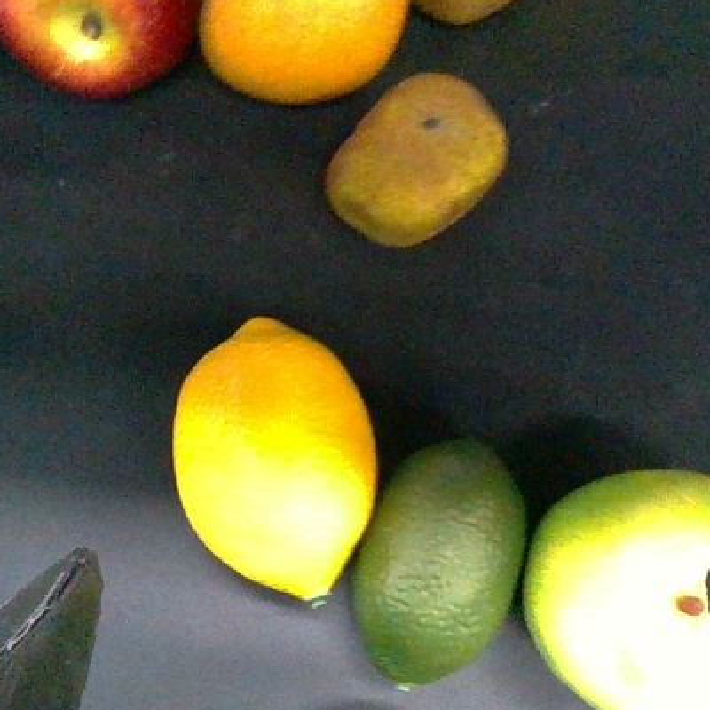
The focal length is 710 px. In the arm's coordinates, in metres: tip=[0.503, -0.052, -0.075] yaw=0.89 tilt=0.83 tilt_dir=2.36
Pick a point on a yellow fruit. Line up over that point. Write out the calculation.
Yellow fruit: at (276, 446)
Going straight down, the gripper lands at: (312, 614)
Offset right in the image: about -0.017 m
Offset up in the image: about 0.044 m
Image right, in the arm's axes = (cos(yaw), sin(yaw)) = (cos(0.89), sin(0.89)) = (0.629, 0.777)
Image up, in the arm's axes = (-sin(yaw), cos(yaw)) = (-0.777, 0.629)
Move = offset right * image right + offset up * image up = -0.017 * (0.629, 0.777) + 0.044 * (-0.777, 0.629) = (-0.045, 0.014) m
New position = tip + move = (0.503, -0.052) + (-0.045, 0.014) = (0.458, -0.038) m
Length of the move = sqrt((-0.045)^2 + 0.014^2) = 0.047 m
Lined up already (within 0.02 m)? 0.047 >= 0.02, so no
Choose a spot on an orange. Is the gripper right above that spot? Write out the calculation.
Orange: at (291, 45)
Going straight down, the gripper lands at: (312, 614)
Offset right in the image: about -0.016 m
Offset up in the image: about 0.198 m
Image right, in the arm's axes = (cos(yaw), sin(yaw)) = (cos(0.89), sin(0.89)) = (0.629, 0.777)
Image up, in the arm's axes = (-sin(yaw), cos(yaw)) = (-0.777, 0.629)
Move = offset right * image right + offset up * image up = -0.016 * (0.629, 0.777) + 0.198 * (-0.777, 0.629) = (-0.164, 0.112) m
New position = tip + move = (0.503, -0.052) + (-0.164, 0.112) = (0.339, 0.060) m
Length of the move = sqrt((-0.164)^2 + 0.112^2) = 0.199 m
Lined up (within 0.02 m)? 0.199 >= 0.02, so no
